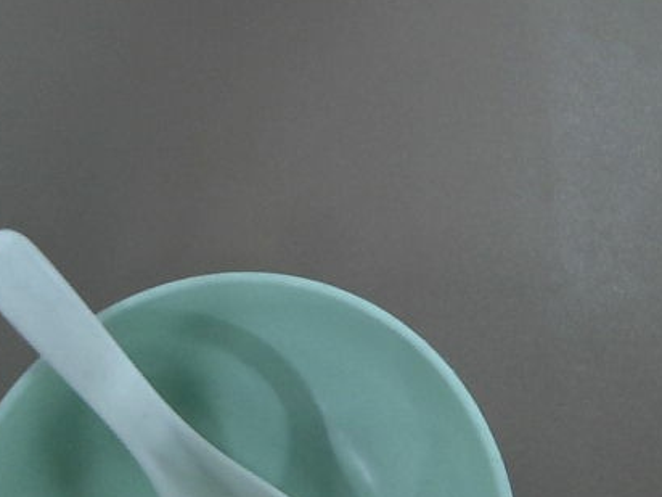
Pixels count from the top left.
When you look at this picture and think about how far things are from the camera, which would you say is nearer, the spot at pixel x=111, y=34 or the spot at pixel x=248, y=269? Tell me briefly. The spot at pixel x=248, y=269, it seems.
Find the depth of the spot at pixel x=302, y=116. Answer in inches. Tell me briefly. Roughly 11.4 inches.
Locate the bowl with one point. x=441, y=433
